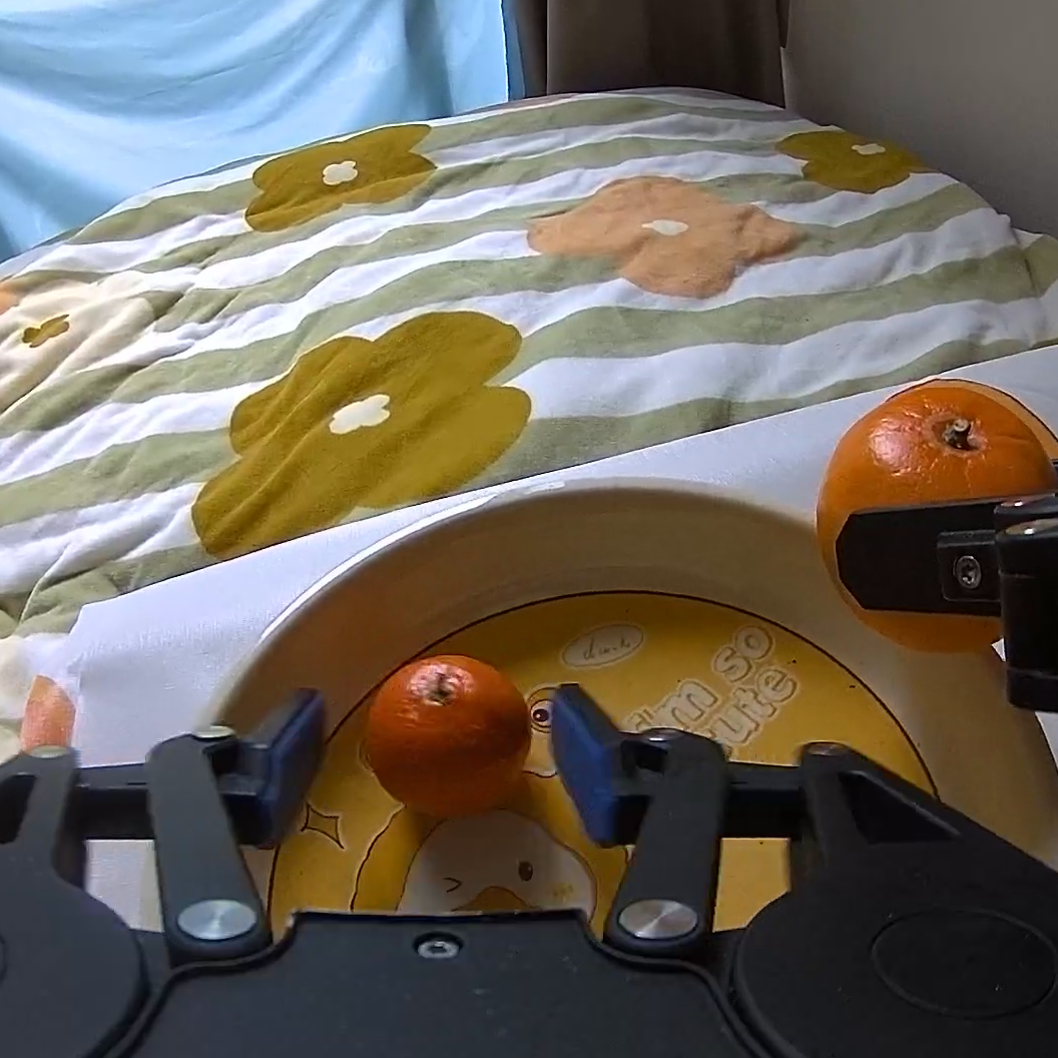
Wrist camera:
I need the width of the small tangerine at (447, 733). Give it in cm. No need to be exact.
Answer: about 4 centimetres
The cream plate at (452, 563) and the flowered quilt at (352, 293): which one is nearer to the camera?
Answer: the cream plate
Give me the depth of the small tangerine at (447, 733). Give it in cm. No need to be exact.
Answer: about 15 centimetres
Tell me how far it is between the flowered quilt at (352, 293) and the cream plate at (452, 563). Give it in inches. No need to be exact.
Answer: about 23 inches
